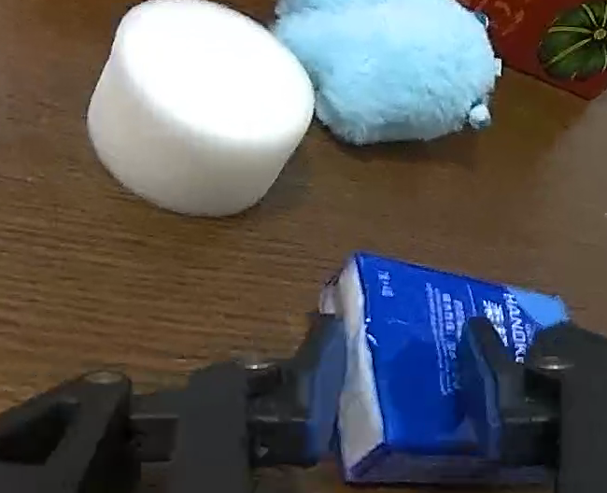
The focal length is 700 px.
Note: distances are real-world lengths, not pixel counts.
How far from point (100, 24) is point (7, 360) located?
0.403 ft

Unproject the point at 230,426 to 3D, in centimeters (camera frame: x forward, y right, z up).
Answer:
(8.9, -1.0, -2.4)

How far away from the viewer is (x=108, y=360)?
0.501 feet

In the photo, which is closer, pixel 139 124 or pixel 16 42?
pixel 139 124

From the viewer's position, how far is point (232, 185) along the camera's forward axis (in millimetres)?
182

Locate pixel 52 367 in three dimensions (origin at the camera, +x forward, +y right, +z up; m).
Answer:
(0.145, -0.055, -0.027)

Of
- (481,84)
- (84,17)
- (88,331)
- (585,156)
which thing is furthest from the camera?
(585,156)

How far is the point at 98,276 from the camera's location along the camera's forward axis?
164 mm

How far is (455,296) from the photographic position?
16.6 centimetres

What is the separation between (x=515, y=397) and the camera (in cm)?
10.4

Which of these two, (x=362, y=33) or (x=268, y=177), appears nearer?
(x=268, y=177)

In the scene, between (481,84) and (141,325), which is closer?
(141,325)

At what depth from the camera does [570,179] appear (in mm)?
300

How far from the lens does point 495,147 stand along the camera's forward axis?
0.931ft

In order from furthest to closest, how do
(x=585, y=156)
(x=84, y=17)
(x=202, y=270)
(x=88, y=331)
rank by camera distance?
(x=585, y=156) > (x=84, y=17) > (x=202, y=270) > (x=88, y=331)

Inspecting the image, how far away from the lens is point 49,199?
17.0 cm

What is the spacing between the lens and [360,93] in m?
0.22

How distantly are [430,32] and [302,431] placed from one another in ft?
0.57

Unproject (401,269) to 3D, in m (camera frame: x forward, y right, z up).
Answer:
(0.164, 0.023, -0.005)

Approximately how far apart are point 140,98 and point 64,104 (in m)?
0.04

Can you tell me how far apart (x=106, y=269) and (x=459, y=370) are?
0.283 feet

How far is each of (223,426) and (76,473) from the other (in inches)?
0.84

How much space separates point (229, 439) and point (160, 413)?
18 millimetres
